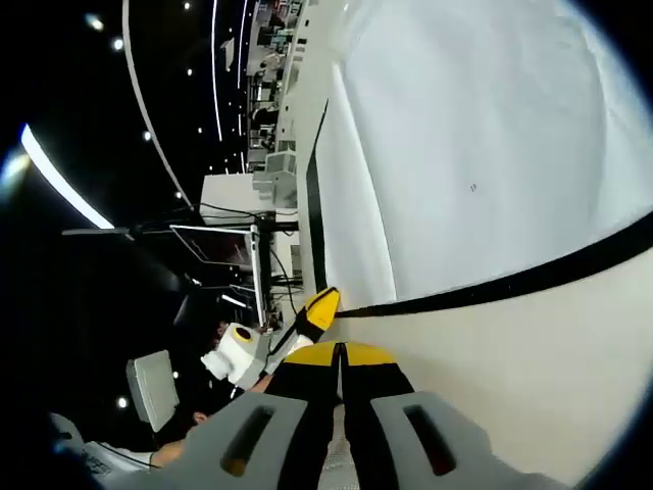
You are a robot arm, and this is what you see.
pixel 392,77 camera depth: 14.4 cm
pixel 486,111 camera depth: 7.3 cm
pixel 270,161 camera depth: 303.0 cm
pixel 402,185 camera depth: 15.8 cm
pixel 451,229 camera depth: 11.2 cm
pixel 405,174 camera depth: 15.2 cm
